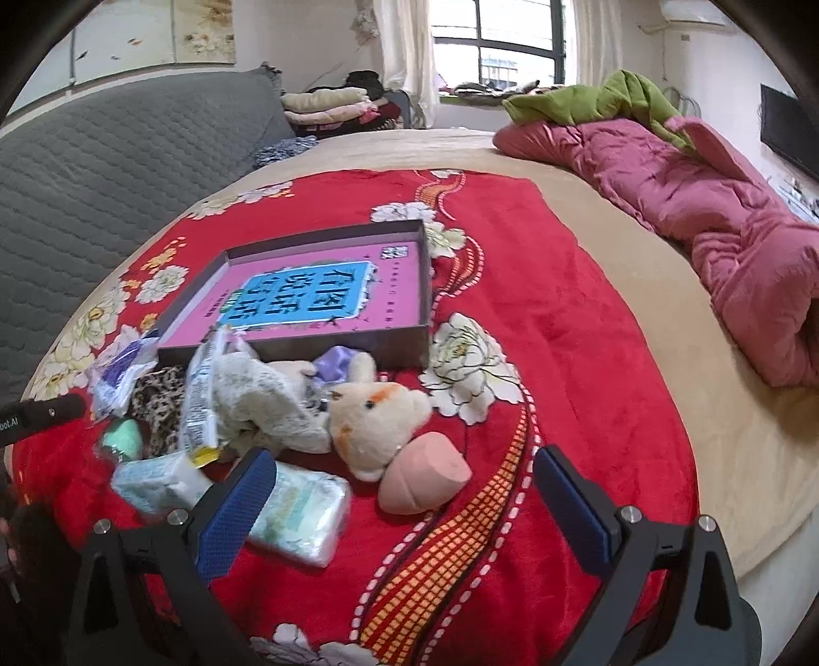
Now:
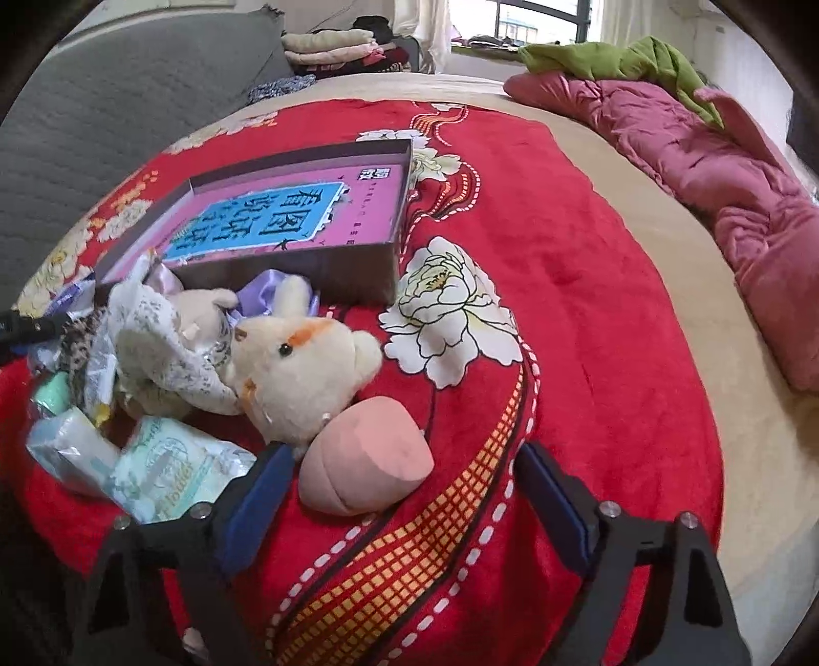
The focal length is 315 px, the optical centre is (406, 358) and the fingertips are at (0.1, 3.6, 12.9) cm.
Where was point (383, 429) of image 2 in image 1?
[441, 451]
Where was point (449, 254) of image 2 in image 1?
[466, 327]
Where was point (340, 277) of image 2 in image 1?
[387, 349]
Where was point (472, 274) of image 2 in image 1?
[484, 342]
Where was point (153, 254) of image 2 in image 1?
[223, 326]
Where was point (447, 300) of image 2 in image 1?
[469, 364]
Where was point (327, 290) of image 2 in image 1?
[380, 360]
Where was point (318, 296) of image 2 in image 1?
[376, 366]
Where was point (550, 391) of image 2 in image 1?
[546, 420]
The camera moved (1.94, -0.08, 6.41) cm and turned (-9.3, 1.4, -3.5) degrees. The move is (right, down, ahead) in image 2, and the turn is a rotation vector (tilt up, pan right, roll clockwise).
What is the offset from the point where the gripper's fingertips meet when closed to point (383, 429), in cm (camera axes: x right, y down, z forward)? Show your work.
In image 1: (441, 451)
Lens distortion: small
With the camera's turn undone = (441, 451) rotated by (9.3, -1.4, 3.5) degrees = (428, 399)
Parallax in x = 428 - 383 = 45 px
Pixels from centre = 428 - 406 = 22 px
Depth = (focal length · move right - pixels from centre · move ahead) / parallax = (315 · 1.94 - 22 · 6.41) / 45 = (611.1 - 141.02) / 45 = 470.08 / 45 = 10.4 cm
Right of the camera = (x - centre x) · depth / focal length = (383 - 406) · 10.4 / 315 = -0.8 cm
Down from the camera = (y - centre y) · depth / focal length = (429 - 358) · 10.4 / 315 = 2.3 cm
Offset = (right, down, depth) - fingertips = (-0.8, 2.3, 10.4) - (0.1, 3.6, 12.9) = (-0.9, -1.3, -2.5) cm
Between the fingers? no
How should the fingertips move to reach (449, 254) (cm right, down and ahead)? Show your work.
In image 1: (466, 327)
Lens distortion: too large to triangulate
Estimated depth ≈ 17.1 cm
Right of the camera ≈ 2.4 cm
Down from the camera ≈ -5.9 cm
Offset = (right, down, depth) - fingertips = (2.4, -5.9, 17.1) - (0.1, 3.6, 12.9) = (2.3, -9.5, 4.2) cm
Between the fingers? no
